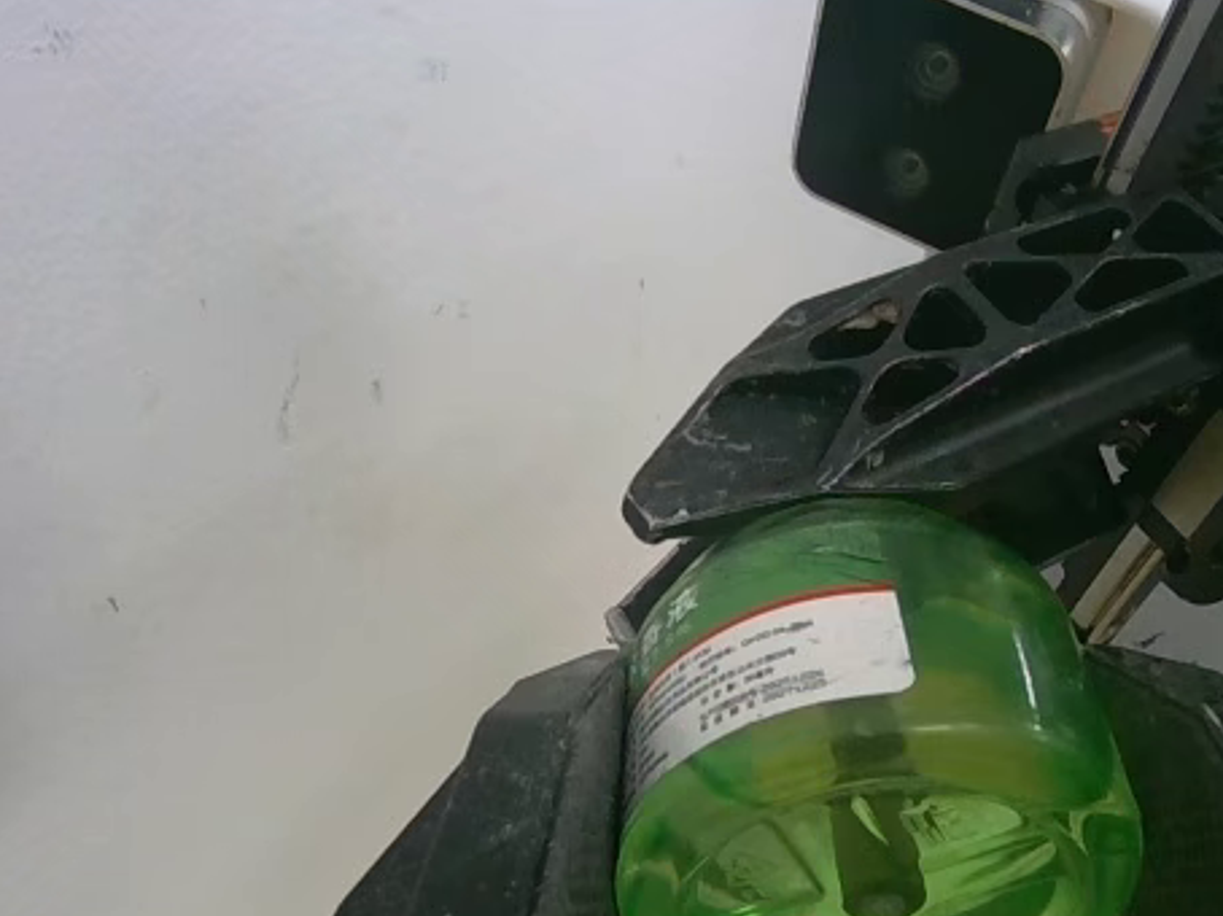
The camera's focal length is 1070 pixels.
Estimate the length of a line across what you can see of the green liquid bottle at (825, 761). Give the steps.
Actual span ≈ 3.8 cm
Edge pixels: (626, 761), (1119, 761)
Span in pixels = 1119 − 626 = 493 px
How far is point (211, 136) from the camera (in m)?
0.220
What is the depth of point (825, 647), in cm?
7.9
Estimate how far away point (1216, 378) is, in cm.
11.4
